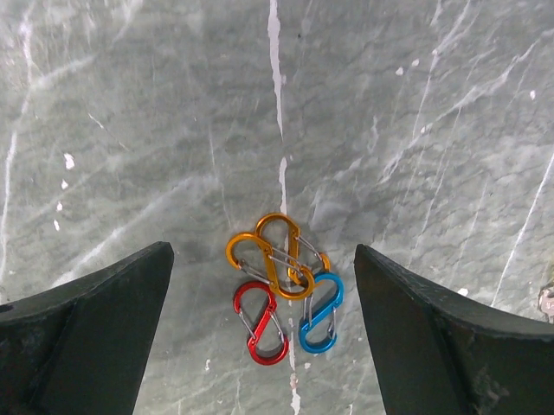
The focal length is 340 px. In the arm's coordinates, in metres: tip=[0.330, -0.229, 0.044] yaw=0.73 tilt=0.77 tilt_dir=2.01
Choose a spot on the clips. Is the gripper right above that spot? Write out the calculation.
Clips: pixel (299, 281)
Spot straight below the gripper: (264, 238)
Offset right in the picture: about 0.019 m
Offset up in the picture: about -0.025 m
Picture right, in the arm's axes = (cos(yaw), sin(yaw)) = (cos(0.73), sin(0.73)) = (0.745, 0.667)
Picture up, in the arm's axes = (-sin(yaw), cos(yaw)) = (-0.667, 0.745)
Move = offset right * picture right + offset up * picture up = 0.019 * (0.745, 0.667) + (-0.025) * (-0.667, 0.745) = (0.031, -0.006) m
Target = tip + move = (0.330, -0.229) + (0.031, -0.006) = (0.361, -0.235) m
Distance to move = sqrt(0.031^2 + (-0.006)^2) = 0.032 m
Lined up (within 0.02 m)? 0.032 >= 0.02, so no
